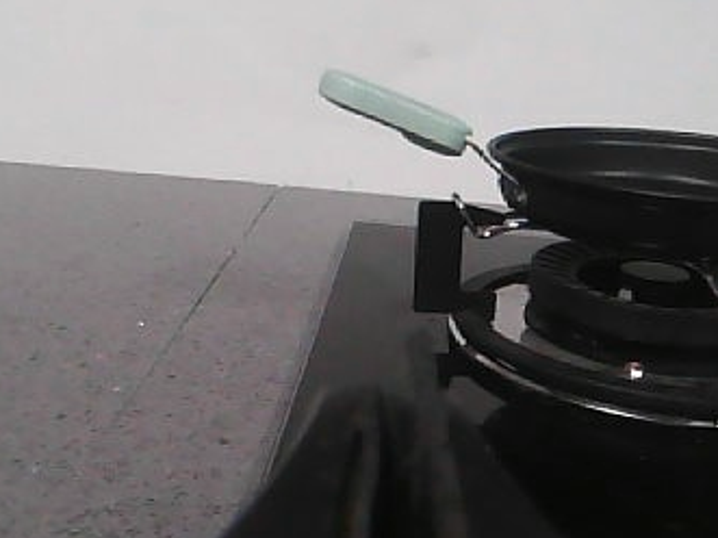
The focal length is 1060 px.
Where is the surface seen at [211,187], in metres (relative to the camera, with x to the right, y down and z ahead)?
(-0.101, -0.056, 0.732)

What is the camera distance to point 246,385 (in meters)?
0.42

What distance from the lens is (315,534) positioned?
8.5 centimetres

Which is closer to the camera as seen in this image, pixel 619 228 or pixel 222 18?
pixel 619 228

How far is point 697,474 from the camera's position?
363mm

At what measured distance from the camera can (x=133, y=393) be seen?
40.7cm

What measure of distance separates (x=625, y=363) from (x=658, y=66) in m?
0.35

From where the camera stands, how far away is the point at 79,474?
13.70 inches

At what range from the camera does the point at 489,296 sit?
0.47 m

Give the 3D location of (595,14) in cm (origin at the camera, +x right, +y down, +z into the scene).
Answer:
(15.8, -17.0, 70.0)

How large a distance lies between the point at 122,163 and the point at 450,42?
24.6cm

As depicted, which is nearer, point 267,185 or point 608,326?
point 608,326

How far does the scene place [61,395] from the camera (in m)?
0.40

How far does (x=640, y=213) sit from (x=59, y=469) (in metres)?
0.22

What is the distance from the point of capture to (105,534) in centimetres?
31.4

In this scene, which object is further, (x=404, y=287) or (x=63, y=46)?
(x=63, y=46)

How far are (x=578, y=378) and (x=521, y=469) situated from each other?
0.06 metres
